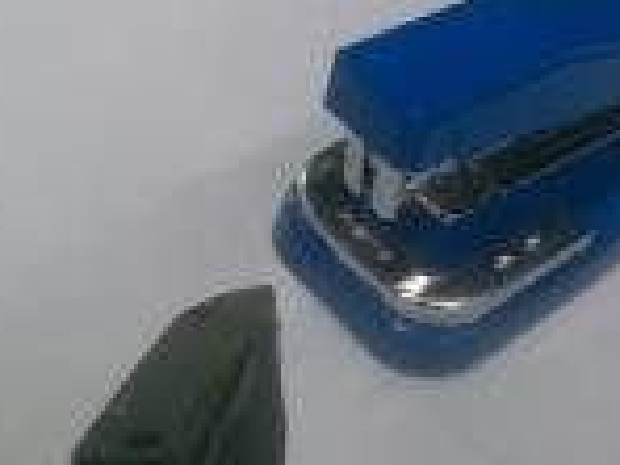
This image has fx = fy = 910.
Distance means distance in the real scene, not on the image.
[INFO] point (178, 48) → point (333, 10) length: 4.6 cm
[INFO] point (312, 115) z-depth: 23.5 cm
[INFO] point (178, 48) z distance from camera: 25.1 cm
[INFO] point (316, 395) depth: 17.8 cm
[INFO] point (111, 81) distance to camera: 24.1 cm
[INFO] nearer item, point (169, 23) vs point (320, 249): point (320, 249)
